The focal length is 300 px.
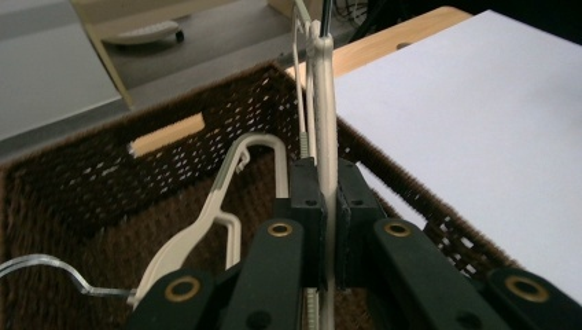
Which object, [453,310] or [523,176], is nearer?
[453,310]

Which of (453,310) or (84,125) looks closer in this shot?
(453,310)

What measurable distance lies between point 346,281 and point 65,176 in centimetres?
28.4

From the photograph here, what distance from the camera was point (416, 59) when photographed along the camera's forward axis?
1.795ft

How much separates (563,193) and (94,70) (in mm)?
1464

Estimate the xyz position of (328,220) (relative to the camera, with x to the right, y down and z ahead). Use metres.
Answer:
(0.011, 0.016, 0.087)

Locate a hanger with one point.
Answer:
(326,124)

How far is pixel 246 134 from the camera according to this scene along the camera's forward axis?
364 mm

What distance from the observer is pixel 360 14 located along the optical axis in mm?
1867

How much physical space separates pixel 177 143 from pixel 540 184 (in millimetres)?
435

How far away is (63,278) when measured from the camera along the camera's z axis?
0.240 metres

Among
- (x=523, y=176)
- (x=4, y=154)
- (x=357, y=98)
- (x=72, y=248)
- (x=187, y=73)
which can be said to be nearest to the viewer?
(x=72, y=248)

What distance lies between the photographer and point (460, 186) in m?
0.365

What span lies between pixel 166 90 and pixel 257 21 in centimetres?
82.2

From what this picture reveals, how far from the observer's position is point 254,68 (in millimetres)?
318

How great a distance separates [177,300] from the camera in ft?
0.179

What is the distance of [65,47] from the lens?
108.6cm

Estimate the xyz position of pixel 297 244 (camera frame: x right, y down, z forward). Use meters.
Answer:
(0.001, 0.018, 0.067)
